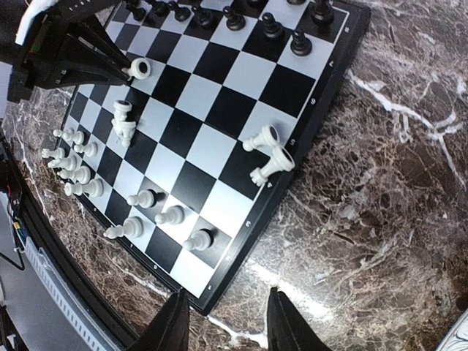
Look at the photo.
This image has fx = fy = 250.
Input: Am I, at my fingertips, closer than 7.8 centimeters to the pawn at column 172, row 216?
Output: No.
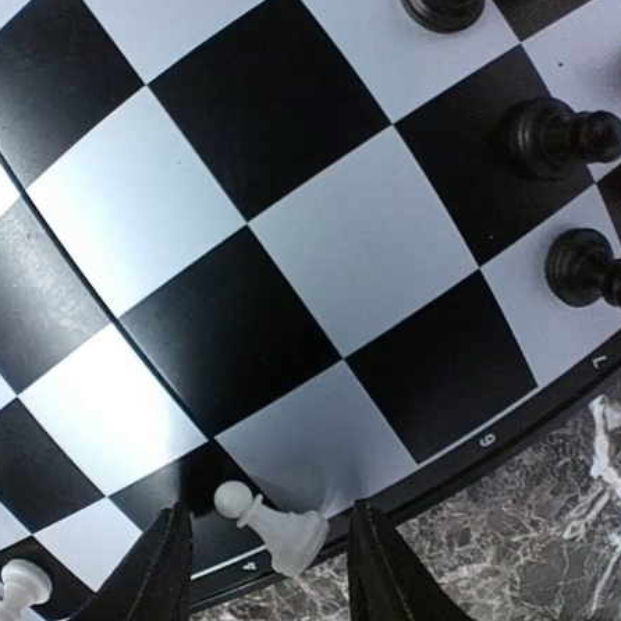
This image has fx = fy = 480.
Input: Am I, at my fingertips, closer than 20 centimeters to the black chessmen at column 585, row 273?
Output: Yes.
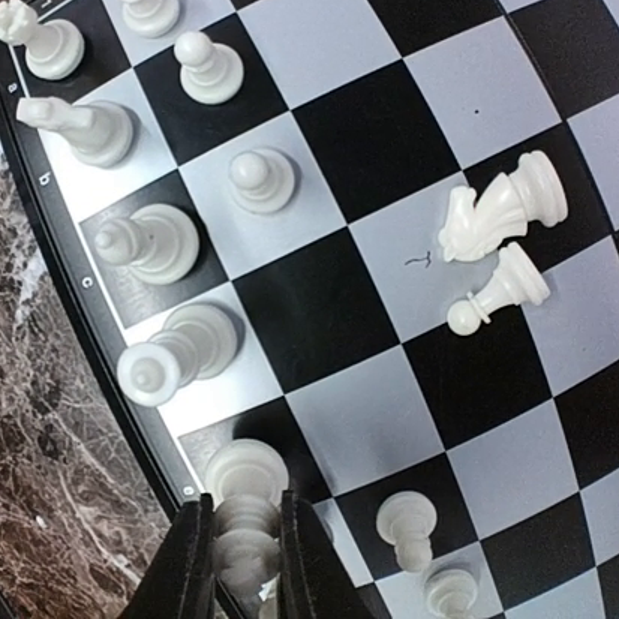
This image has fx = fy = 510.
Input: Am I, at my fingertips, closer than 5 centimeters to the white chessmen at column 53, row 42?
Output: No.
